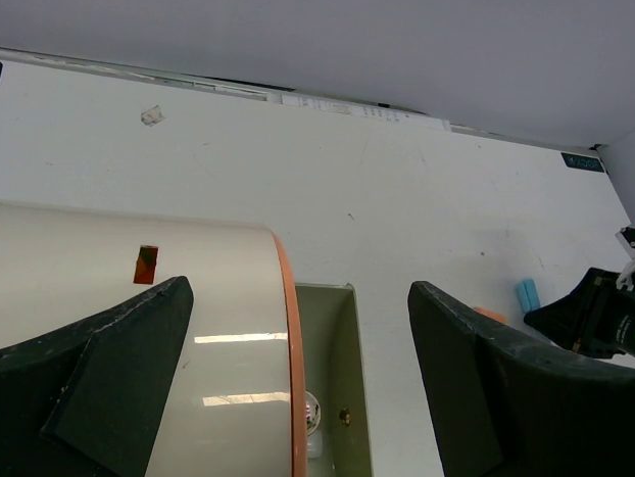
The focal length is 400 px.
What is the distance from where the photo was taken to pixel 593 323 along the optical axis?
0.433 meters

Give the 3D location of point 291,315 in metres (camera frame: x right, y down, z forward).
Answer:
(-0.011, 0.031, 0.163)

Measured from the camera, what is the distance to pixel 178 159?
1.491ft

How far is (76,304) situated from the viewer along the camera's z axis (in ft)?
0.447

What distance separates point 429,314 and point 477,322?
1.00 inches

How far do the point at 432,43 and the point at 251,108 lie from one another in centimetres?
26.1

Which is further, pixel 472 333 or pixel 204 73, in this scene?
pixel 204 73

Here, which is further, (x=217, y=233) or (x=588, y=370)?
(x=217, y=233)

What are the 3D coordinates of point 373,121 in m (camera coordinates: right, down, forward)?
(0.083, -0.175, 0.603)

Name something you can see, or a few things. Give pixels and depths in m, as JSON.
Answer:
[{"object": "cream drum", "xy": [233, 368], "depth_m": 0.143}]

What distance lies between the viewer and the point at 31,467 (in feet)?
0.229

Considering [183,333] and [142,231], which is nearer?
[183,333]

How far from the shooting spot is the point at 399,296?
0.486 metres

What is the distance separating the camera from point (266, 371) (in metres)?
0.147

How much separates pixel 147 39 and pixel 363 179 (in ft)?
1.040

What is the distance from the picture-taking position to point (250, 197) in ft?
1.538

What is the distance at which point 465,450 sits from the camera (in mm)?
96

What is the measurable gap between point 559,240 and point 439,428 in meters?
0.638
